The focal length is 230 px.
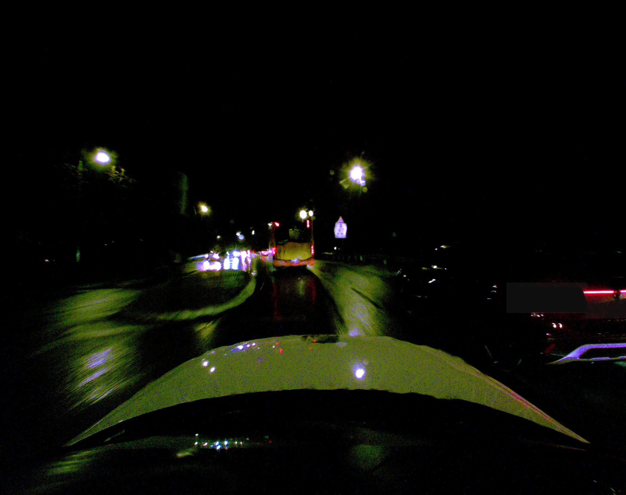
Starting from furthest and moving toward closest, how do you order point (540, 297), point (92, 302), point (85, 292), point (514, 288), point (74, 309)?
1. point (85, 292)
2. point (92, 302)
3. point (74, 309)
4. point (514, 288)
5. point (540, 297)

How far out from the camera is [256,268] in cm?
1762

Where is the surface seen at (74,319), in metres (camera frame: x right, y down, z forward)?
(-5.43, 1.61, 5.23)

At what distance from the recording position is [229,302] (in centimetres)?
607

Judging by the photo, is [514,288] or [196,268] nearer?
[514,288]

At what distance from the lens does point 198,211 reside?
6111 mm

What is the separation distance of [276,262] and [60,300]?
8318 mm

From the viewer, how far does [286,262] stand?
528 inches

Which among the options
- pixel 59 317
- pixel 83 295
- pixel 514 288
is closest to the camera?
pixel 514 288

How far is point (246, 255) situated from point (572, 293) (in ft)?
204

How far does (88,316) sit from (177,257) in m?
2.26

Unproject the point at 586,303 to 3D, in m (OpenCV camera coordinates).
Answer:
(2.43, 0.51, 2.12)

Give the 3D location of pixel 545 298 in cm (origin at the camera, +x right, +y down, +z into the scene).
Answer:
(226, 51, 232)

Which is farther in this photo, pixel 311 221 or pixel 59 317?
pixel 311 221

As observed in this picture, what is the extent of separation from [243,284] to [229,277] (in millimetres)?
2330

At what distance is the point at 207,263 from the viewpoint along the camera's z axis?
632 centimetres

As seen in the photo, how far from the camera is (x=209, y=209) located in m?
6.30

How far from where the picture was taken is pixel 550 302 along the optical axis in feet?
7.51

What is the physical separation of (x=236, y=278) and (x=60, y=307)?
5.26 metres

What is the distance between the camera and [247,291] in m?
7.77

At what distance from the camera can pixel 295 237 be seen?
1351cm

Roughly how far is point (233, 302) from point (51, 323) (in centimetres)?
359

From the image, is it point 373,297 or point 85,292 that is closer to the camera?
point 373,297
